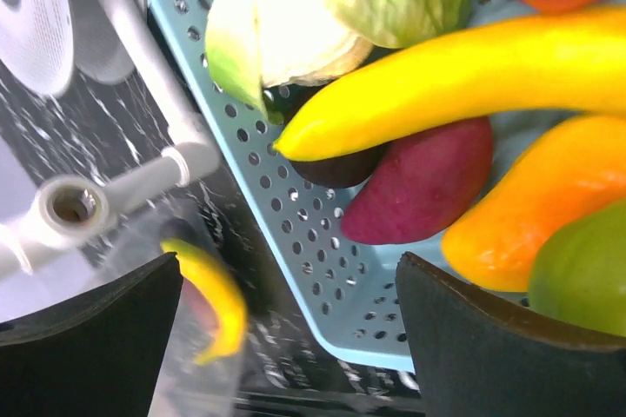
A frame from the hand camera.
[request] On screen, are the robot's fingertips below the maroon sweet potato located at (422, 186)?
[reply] Yep
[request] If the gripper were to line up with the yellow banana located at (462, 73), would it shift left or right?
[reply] Right
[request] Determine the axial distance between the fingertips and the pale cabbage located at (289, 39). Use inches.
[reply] Around 3.0 inches
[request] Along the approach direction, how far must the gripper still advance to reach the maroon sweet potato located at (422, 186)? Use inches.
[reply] Around 1.8 inches
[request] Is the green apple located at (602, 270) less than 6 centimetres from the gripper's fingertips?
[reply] Nope
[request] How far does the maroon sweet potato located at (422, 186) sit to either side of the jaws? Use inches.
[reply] 2.6 inches to the right
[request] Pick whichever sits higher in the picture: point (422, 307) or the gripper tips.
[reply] The gripper tips
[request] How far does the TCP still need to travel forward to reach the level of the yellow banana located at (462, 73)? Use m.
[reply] Around 0.047 metres
